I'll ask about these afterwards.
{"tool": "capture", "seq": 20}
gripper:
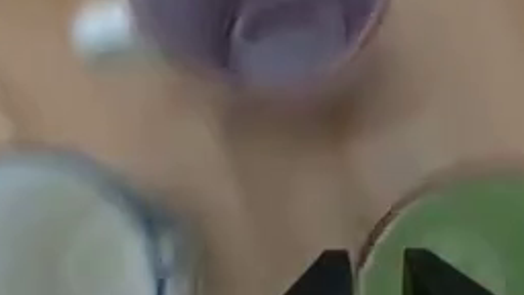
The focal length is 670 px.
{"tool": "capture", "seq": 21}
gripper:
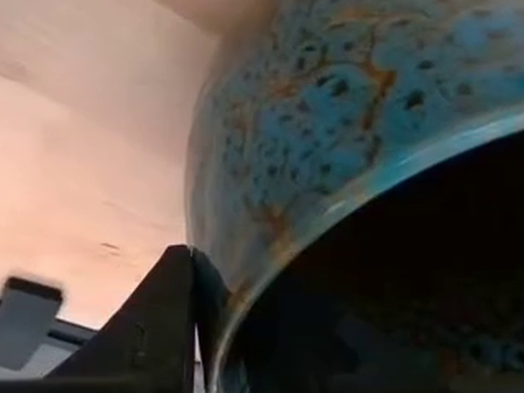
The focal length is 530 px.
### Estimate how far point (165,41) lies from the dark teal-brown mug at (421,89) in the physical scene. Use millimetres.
About 103mm.

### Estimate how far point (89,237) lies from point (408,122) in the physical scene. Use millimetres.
About 159mm.

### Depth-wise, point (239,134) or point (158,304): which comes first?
Point (158,304).

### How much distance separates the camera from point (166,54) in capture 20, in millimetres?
About 200mm.

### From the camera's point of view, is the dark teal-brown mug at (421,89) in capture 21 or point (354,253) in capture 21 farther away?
Point (354,253) in capture 21.

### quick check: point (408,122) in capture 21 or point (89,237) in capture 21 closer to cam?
Point (408,122) in capture 21.

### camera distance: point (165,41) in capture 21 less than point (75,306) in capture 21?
Yes.

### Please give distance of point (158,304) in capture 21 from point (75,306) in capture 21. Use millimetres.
About 170mm.

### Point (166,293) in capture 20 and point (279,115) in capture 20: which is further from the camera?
Point (279,115) in capture 20.

